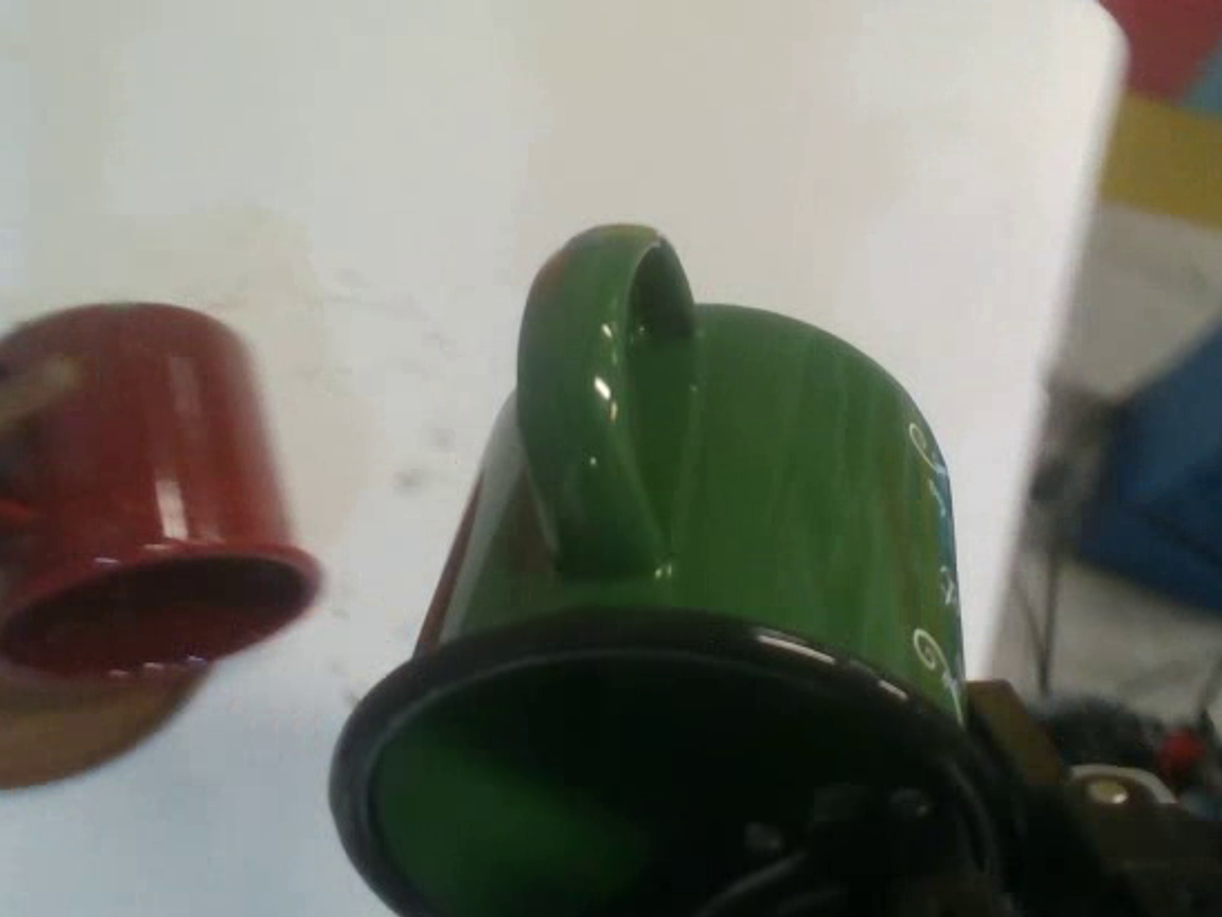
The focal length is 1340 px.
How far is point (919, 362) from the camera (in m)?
0.567
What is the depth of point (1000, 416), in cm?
56.5
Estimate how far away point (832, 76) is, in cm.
60.0
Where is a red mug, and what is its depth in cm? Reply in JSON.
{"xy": [148, 498], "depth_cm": 38.5}
